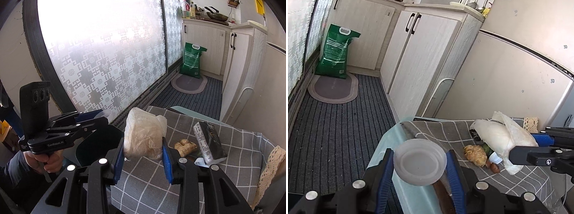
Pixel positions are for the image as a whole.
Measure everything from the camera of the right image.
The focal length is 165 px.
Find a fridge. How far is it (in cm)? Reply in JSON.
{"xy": [528, 55], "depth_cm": 36.8}
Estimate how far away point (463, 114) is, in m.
0.587
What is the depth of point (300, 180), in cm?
46.2
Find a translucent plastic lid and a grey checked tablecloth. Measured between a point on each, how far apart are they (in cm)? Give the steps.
Translucent plastic lid: pixel (420, 162), depth ≈ 11.1 cm
Grey checked tablecloth: pixel (523, 183), depth ≈ 21.8 cm
Difference in the image plane ≈ 19.4 cm
Depth difference = 21.8 - 11.1 = 10.7 cm
Distance = sqrt(difference in the image plane^2 + depth difference^2) = sqrt(19.4^2 + 10.7^2) = 22.2 cm
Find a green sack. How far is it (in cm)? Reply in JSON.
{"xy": [335, 52], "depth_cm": 111.3}
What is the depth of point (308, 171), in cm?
51.3
